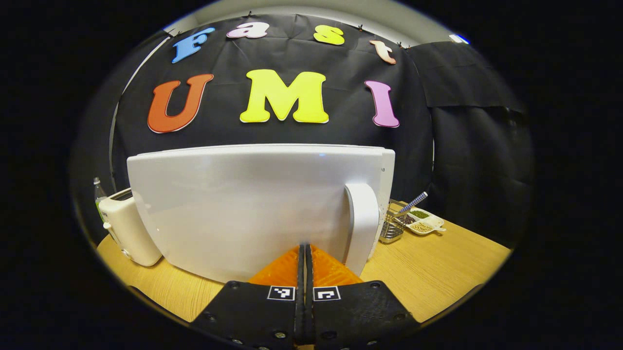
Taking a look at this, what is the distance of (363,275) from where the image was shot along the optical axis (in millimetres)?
221

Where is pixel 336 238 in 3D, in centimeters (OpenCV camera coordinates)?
(2.7, 6.8, 14.3)

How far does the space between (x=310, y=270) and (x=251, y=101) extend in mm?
583

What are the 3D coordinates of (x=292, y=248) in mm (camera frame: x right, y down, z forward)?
(-17, 79, 139)

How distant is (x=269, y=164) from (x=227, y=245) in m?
0.11

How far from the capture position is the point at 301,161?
0.12 metres

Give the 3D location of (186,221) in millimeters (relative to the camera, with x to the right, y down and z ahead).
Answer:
(-129, 52, 120)

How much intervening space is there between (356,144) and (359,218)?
532mm

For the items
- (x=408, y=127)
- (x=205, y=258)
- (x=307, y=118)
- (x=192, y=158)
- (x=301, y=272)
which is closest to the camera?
(x=301, y=272)

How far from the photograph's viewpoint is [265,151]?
118mm

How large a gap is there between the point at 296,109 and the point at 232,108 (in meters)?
0.23

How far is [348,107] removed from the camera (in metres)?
0.56

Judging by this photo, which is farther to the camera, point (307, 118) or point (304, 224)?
point (307, 118)

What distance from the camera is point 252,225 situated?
129 mm

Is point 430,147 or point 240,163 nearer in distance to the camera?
point 240,163

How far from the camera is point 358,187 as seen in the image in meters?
0.13

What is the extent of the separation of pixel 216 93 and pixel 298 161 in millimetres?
569

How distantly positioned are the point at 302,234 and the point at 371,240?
0.07 meters

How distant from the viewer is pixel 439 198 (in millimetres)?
683

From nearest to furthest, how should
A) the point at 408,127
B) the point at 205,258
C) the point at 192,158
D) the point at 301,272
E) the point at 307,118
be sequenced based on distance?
the point at 301,272
the point at 192,158
the point at 205,258
the point at 307,118
the point at 408,127

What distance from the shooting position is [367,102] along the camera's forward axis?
1.897ft

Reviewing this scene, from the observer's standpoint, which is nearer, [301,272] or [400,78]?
[301,272]

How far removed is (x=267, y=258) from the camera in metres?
0.14
